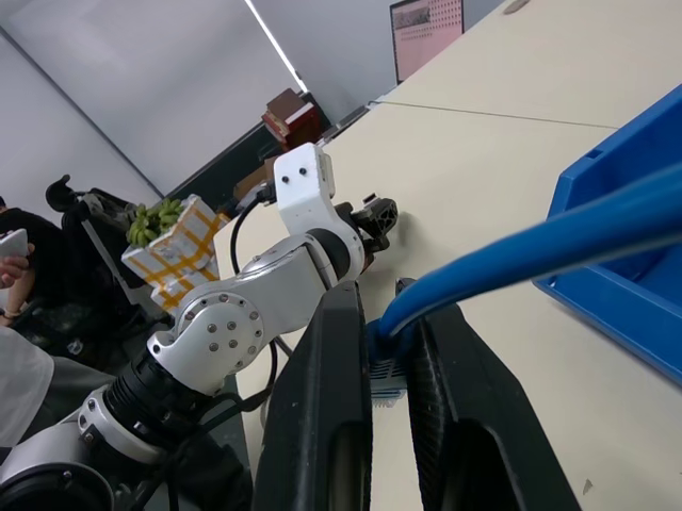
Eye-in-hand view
[INFO] the point at (653, 401) depth beyond the point at (339, 323): 4.4 inches
[INFO] range to the point at (417, 229): 15.4 inches
[INFO] direct distance the point at (338, 350)–the point at (539, 129): 15.7 inches
